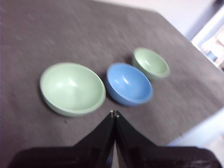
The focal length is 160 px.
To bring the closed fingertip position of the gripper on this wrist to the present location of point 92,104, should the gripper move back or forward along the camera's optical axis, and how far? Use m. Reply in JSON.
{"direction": "forward", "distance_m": 0.225}

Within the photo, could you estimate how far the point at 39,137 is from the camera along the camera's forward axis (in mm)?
301

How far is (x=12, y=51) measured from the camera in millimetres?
407

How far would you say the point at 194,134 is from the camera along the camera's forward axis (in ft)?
1.591

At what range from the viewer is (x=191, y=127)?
50.0cm

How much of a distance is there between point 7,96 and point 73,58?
0.677ft

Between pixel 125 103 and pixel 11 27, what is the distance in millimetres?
391

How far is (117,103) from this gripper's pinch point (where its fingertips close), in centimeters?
31.0

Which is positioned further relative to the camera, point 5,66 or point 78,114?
point 5,66

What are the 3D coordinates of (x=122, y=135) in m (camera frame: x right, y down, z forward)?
(0.004, 0.029, 0.090)

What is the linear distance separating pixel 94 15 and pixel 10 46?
0.405 meters

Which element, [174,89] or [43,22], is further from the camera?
[174,89]

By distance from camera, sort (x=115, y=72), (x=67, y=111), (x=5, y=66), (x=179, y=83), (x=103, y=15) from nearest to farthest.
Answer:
(x=67, y=111)
(x=5, y=66)
(x=115, y=72)
(x=179, y=83)
(x=103, y=15)

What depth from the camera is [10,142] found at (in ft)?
0.909

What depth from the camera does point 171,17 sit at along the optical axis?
1.287 m

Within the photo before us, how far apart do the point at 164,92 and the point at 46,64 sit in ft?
1.289

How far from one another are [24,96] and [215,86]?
789mm

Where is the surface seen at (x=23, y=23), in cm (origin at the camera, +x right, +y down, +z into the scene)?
(-27.9, -18.5, 48.8)

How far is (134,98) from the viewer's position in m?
0.459

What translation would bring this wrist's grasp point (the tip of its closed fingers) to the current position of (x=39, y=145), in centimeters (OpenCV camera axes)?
(-13.8, 8.6, 16.0)

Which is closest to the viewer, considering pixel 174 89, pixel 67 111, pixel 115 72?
pixel 67 111

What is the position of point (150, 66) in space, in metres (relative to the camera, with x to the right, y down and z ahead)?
(0.141, -0.069, 0.620)

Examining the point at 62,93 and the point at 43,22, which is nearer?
the point at 62,93

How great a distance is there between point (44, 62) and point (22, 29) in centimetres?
13.8

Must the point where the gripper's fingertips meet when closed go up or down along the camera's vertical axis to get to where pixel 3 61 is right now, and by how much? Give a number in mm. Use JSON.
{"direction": "up", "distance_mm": 81}

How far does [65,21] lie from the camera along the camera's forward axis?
23.25 inches

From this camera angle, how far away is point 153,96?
52.4cm
